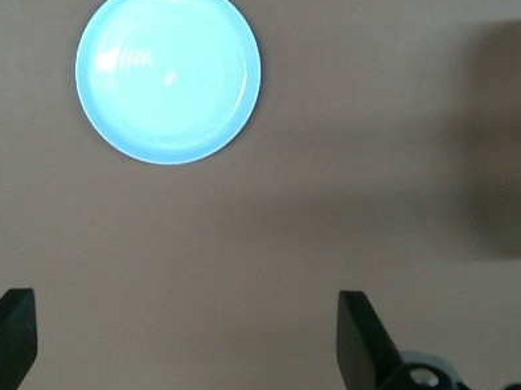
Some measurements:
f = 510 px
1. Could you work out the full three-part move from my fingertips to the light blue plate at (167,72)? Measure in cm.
left: 4.3, up: 8.5, forward: 37.2
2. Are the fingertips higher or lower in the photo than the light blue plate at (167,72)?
lower
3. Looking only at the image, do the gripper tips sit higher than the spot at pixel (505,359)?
yes
